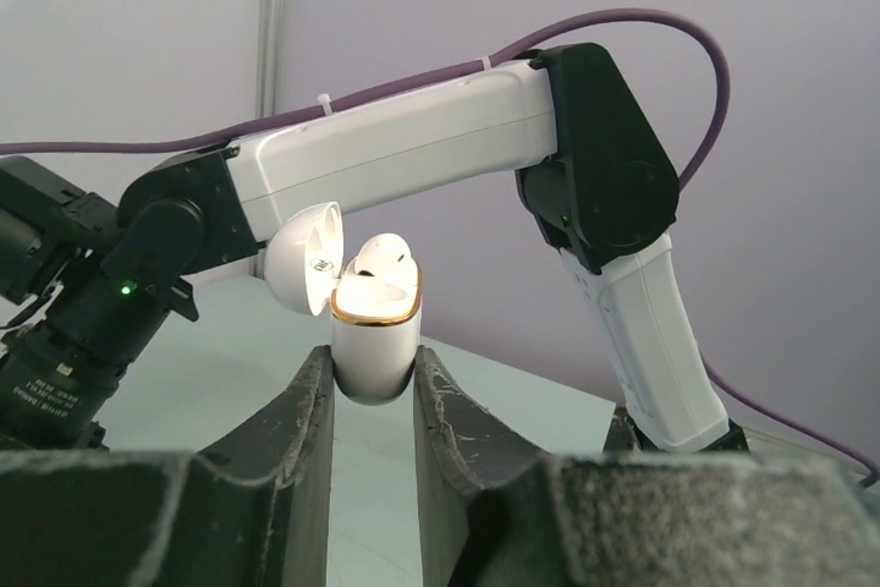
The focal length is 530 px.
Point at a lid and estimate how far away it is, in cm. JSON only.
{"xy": [306, 245], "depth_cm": 12.4}
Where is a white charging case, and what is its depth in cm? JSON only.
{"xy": [374, 302], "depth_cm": 12.6}
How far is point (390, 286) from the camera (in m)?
0.128
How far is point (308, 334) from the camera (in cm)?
79.6
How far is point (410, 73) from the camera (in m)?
0.824
